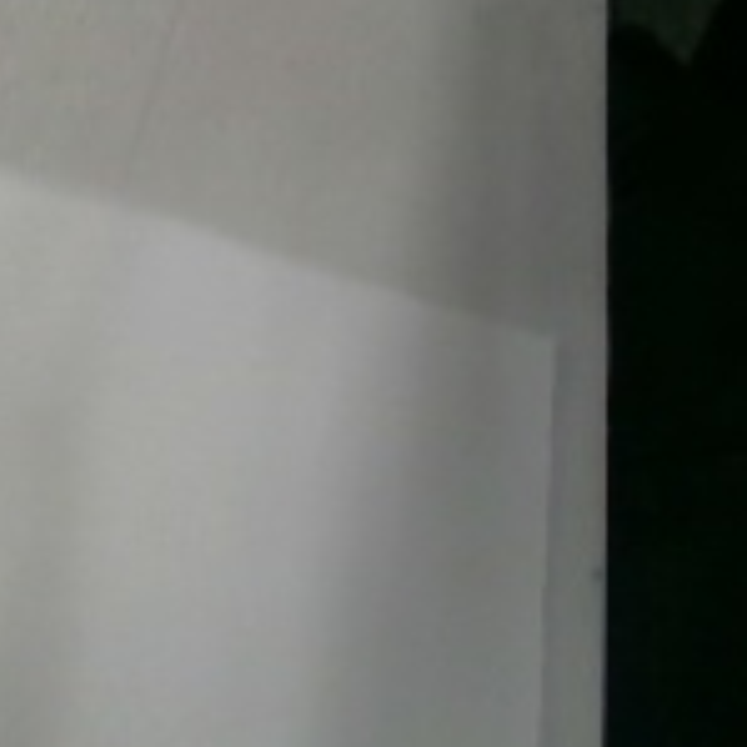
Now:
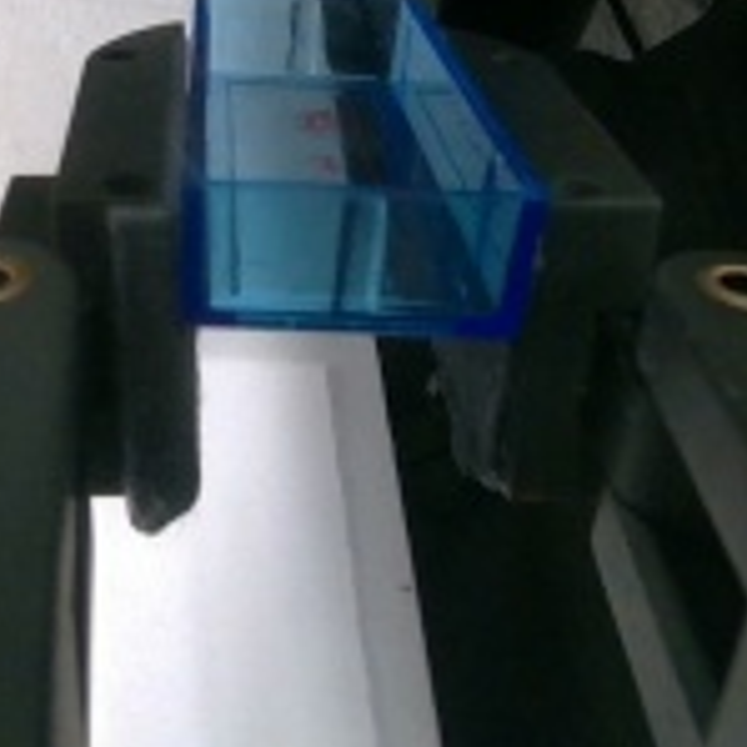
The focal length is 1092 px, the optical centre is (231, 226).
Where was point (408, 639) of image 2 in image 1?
[593, 621]
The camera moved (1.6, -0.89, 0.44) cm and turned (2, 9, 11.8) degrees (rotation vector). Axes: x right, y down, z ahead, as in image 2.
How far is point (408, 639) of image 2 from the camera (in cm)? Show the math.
Match in image 1: (593, 621)
Lens distortion: small
Without the rotation = (593, 621) rotated by (-2, -9, -11.8) degrees = (488, 583)
Disparity in x = 488 - 408 = 80 px
Pixels from centre = 488 - 231 = 257 px
Depth = (focal length * move right - pixels from centre * move ahead) / disparity = (1092 * 1.6 - 257 * 0.44) / 80 = (1747.2 - 113.08) / 80 = 1634.12 / 80 = 20.4 cm
